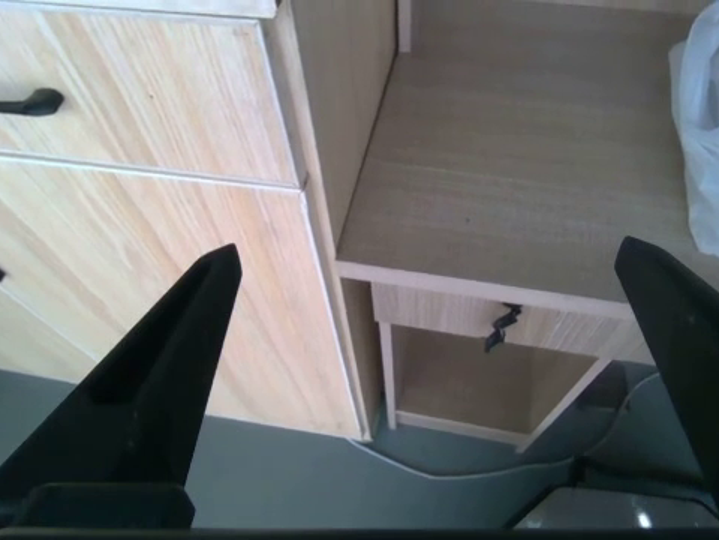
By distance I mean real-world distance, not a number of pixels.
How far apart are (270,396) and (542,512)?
0.568 metres

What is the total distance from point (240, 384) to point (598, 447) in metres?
0.718

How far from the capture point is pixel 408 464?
1.000 meters

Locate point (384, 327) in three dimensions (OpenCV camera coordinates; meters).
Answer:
(0.030, 0.073, 0.621)

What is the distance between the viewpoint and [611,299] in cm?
41.8

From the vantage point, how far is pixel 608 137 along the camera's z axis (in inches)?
20.60

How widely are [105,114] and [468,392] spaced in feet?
2.630

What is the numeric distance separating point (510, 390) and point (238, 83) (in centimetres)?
82.8

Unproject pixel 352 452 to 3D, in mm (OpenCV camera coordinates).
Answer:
(-15, 375, 1022)

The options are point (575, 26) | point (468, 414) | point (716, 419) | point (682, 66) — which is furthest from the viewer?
point (468, 414)

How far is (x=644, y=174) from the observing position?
1.615 feet

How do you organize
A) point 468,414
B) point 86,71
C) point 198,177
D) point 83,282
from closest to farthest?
point 86,71 < point 198,177 < point 83,282 < point 468,414

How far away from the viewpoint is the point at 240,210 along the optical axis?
39.7 cm

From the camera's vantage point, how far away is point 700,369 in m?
0.093

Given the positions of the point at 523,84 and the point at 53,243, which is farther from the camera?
the point at 523,84

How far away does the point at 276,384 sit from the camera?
29.60 inches

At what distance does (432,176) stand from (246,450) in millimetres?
776

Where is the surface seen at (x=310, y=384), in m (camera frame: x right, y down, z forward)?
(-0.071, 0.167, 0.723)

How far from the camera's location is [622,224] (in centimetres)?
46.0

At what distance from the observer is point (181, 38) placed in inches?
10.82

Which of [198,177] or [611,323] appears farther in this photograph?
[611,323]

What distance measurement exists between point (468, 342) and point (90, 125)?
0.814 meters

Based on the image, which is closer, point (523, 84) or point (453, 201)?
point (453, 201)
